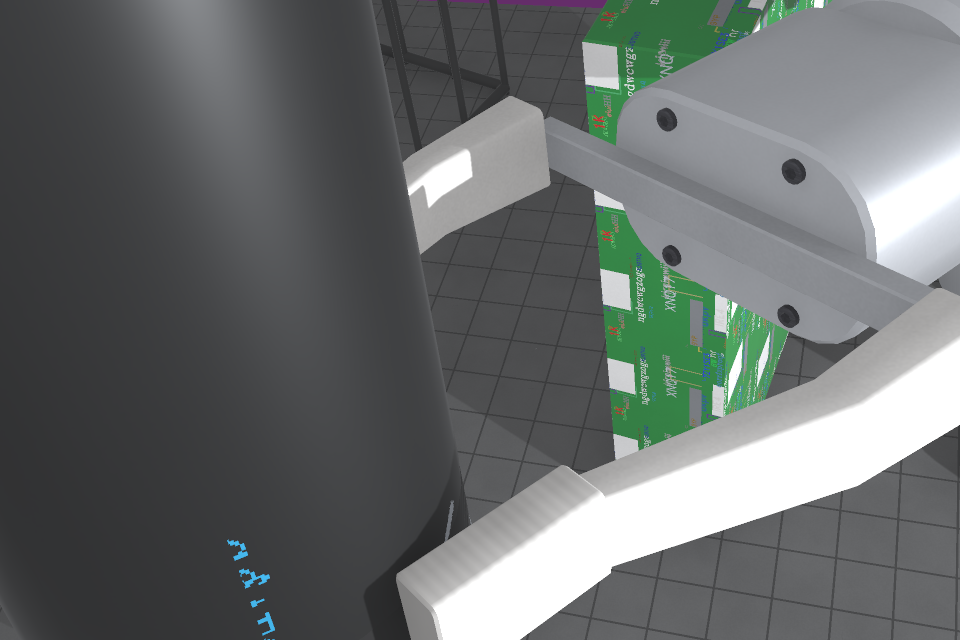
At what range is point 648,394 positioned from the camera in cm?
53.2

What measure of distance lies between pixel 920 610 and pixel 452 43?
449mm

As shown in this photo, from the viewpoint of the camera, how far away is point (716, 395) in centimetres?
51.2

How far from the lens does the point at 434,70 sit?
0.878 metres

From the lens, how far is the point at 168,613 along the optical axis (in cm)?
15.3

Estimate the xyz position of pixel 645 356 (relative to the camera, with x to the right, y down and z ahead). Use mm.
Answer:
(73, 16, 512)

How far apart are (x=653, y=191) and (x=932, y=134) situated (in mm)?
57

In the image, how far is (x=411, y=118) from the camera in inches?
29.99

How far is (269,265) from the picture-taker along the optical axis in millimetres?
132

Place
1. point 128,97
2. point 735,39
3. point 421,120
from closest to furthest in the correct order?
point 128,97, point 735,39, point 421,120

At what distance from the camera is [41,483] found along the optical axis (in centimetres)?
13.9

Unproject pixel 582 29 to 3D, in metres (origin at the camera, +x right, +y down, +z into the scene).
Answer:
(0.079, -0.223, 0.895)

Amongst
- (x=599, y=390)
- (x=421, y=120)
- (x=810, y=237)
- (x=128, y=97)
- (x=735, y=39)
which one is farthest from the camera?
(x=421, y=120)

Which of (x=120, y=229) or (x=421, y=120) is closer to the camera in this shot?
(x=120, y=229)

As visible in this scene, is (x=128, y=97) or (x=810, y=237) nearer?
(x=128, y=97)

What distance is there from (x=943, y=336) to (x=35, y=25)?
5.77 inches

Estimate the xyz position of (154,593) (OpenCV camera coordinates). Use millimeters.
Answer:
(-42, 35, 150)

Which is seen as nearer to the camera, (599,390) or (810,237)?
(810,237)

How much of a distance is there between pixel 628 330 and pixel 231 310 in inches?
15.12

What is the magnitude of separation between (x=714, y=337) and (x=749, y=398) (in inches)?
4.44

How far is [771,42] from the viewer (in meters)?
0.257

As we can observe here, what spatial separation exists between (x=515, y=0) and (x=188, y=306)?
2290mm

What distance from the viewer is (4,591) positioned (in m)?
0.162
